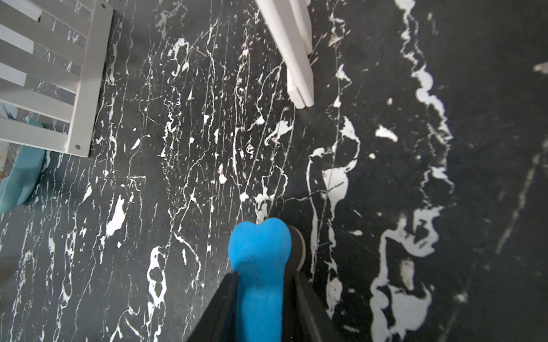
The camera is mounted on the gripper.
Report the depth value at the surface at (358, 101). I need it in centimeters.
Roughly 11.1 centimeters.
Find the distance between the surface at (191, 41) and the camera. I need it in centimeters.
Roughly 18.9 centimeters.
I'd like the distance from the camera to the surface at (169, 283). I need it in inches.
Roughly 6.0 inches.
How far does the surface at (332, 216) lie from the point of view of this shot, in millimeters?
Roughly 107 millimeters.
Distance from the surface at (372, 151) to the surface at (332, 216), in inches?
Roughly 1.6 inches.
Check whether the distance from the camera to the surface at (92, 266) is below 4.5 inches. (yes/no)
No.
